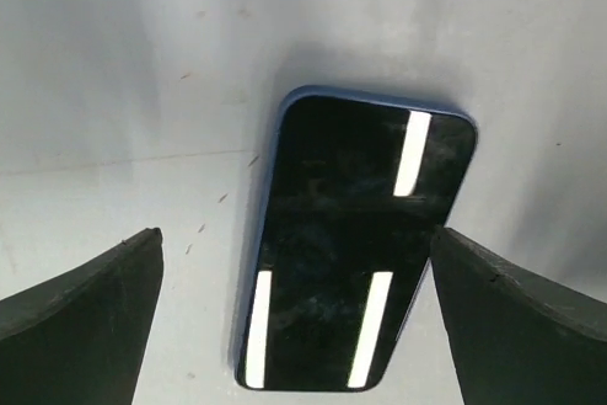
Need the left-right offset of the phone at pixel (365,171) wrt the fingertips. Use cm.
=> 2.6 centimetres right or so.
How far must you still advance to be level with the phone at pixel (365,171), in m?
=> 0.029 metres.
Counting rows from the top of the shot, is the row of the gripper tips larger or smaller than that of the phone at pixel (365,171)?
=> The row number is larger for the gripper tips.
